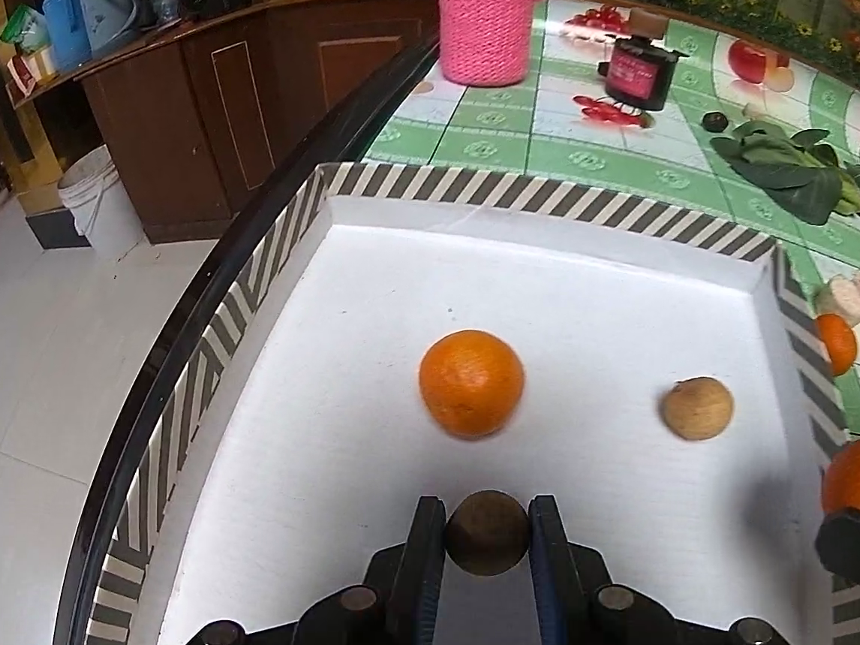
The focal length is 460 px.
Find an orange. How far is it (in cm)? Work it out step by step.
Position in the image: (471, 378)
Endpoints: (433, 344), (508, 418)
Size in the image = sqrt((508 - 433)**2 + (418 - 344)**2) = 105 px
Real size ~ 3.3 cm
Depth = focal length * real size / size in the image = 460 * 3.3 / 105 = 14.5 cm
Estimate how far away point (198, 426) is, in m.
0.133
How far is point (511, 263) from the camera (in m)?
0.205
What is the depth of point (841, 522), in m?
0.083
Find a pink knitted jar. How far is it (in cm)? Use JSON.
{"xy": [484, 15], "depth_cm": 26.8}
